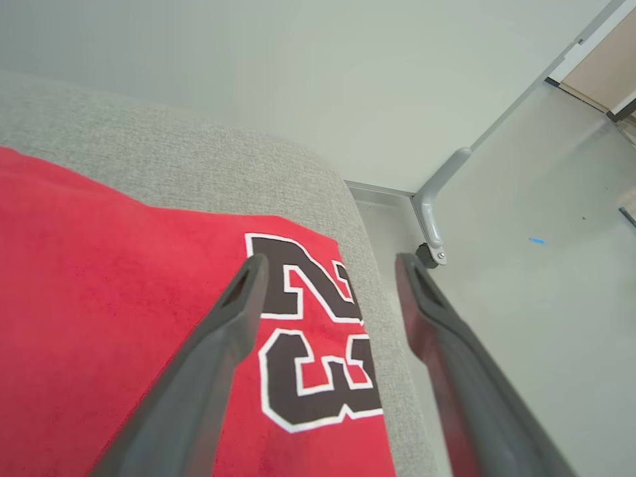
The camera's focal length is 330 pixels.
depth to the point at <277, 201> - 9.5 inches
depth order the point at <120, 258> vs the point at <584, 352> - farther - the point at <584, 352>
depth separation the point at <216, 413> to the garment seen at <61, 299> - 1.8 inches
